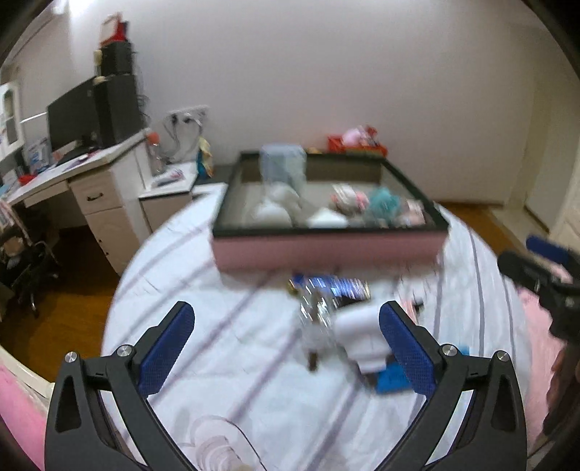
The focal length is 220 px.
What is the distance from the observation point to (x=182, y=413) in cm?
11.7

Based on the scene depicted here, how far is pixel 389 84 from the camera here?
1.101 m

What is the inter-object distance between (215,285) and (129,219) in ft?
3.120

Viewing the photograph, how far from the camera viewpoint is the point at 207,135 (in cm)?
120.1

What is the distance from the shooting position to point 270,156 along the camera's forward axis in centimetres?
29.0

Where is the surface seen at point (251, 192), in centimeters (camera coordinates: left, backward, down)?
(5.7, -37.3, -7.8)

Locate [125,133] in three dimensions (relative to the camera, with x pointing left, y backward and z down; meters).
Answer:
(0.832, -0.854, -0.551)

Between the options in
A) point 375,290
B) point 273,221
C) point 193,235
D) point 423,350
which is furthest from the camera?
point 193,235

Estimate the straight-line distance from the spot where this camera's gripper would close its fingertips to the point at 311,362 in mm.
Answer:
75

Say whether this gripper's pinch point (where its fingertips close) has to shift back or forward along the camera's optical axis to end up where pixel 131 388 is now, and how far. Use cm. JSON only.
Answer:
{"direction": "back", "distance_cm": 8.7}

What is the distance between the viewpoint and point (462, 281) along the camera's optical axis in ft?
0.711

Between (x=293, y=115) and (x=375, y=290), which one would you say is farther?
(x=293, y=115)

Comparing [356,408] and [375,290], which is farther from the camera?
[375,290]

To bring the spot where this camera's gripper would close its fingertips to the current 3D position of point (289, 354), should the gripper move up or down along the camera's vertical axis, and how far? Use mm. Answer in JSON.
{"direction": "down", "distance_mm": 62}

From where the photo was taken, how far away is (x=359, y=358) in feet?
0.478

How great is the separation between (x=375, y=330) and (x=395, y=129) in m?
1.607

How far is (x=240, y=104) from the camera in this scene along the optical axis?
111.7 cm

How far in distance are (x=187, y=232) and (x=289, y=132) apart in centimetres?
118.1

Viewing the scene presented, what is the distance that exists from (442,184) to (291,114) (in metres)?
1.498

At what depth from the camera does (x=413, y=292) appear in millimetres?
214

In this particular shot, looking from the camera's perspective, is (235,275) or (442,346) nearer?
(442,346)

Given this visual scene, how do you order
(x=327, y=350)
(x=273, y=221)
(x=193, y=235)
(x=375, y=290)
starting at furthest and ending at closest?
(x=193, y=235), (x=273, y=221), (x=375, y=290), (x=327, y=350)

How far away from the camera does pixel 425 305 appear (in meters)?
0.199

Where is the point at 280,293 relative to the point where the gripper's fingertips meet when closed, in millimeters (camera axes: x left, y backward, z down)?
(5, -89, 21)

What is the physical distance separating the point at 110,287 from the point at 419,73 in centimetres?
247.9

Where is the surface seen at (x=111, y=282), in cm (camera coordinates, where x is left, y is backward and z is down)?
(107.0, -105.7, 27.4)

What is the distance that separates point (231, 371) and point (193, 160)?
1.368 m
